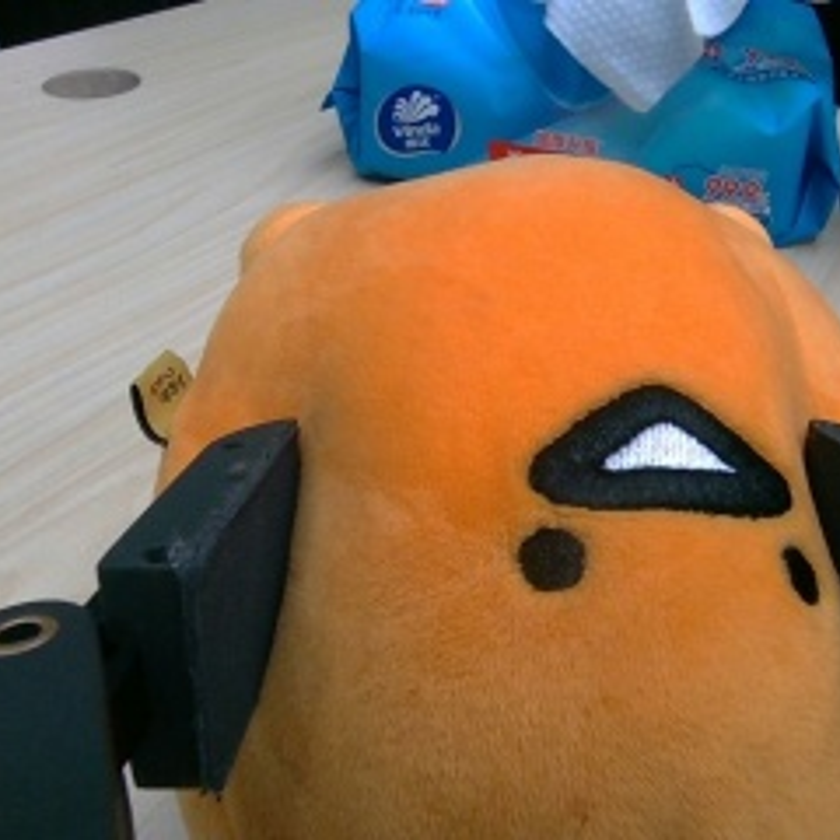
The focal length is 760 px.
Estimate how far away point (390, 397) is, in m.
0.080
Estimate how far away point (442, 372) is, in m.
0.079
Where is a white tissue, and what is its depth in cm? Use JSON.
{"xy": [635, 40], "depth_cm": 26.7}
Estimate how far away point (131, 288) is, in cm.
26.6
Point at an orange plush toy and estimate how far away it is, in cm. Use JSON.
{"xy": [540, 344], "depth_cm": 7.9}
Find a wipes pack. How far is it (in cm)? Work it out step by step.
Pixel: (463, 89)
Opposite edges: (341, 122), (834, 122)
Size in the image = 834 - 341 = 493 px
Real size ≈ 19.7 cm
Depth = focal length * real size / size in the image = 760 * 19.7 / 493 = 30.4 cm
